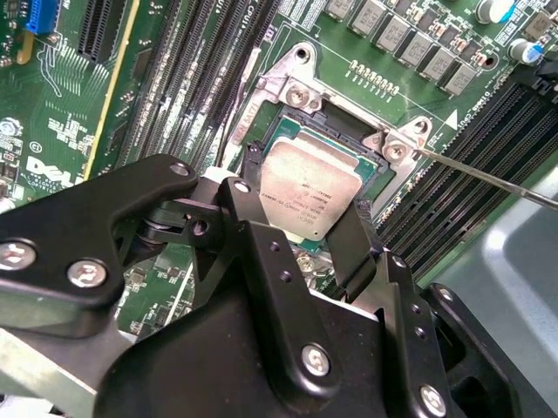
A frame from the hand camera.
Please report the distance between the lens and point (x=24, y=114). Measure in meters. Roughly 0.140 m
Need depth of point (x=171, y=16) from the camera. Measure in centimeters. Roughly 12.0 cm
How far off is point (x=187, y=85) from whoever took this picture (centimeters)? Roughly 13.2 cm
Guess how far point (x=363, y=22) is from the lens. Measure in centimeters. Roughly 11.5 cm
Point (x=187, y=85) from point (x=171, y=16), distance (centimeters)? Roughly 2.4 cm
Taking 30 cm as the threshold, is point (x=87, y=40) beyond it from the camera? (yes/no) No
